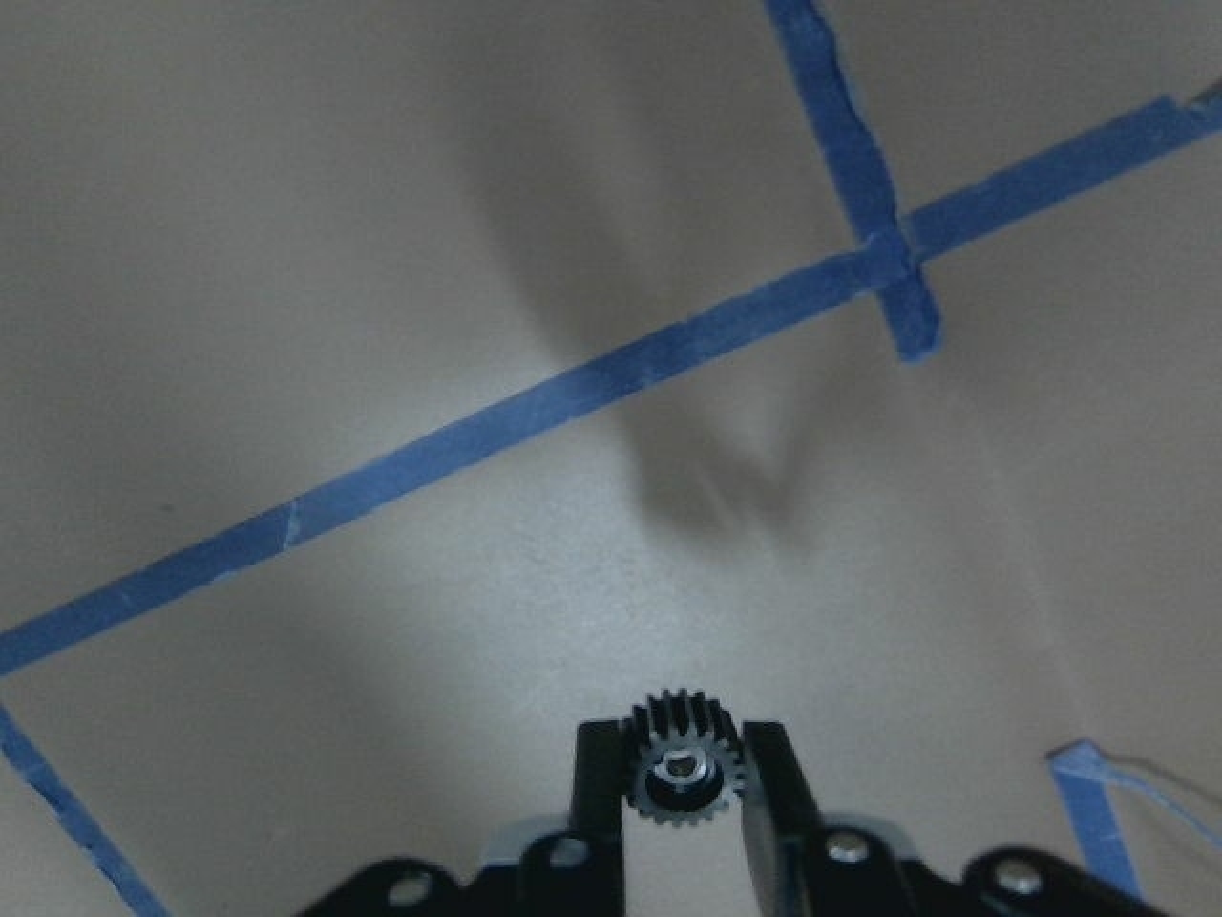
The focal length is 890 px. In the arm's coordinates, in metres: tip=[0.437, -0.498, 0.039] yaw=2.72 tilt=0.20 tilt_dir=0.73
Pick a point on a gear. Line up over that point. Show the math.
Gear: at (684, 753)
Going straight down, the gripper lands at: (680, 778)
Error right in the image ≈ 0.000 m
Error up in the image ≈ 0.005 m
Image right, in the arm's axes = (cos(yaw), sin(yaw)) = (cos(2.72), sin(2.72)) = (-0.912, 0.409)
Image up, in the arm's axes = (-sin(yaw), cos(yaw)) = (-0.409, -0.912)
Move = error right * image right + error up * image up = 0.000 * (-0.912, 0.409) + 0.005 * (-0.409, -0.912) = (-0.002, -0.005) m
Goal = tip + move = (0.437, -0.498) + (-0.002, -0.005) = (0.435, -0.503) m
Length of the move = sqrt((-0.002)^2 + (-0.005)^2) = 0.005 m
Lined up to begin with (within 0.02 m)? 0.005 < 0.02, so yes
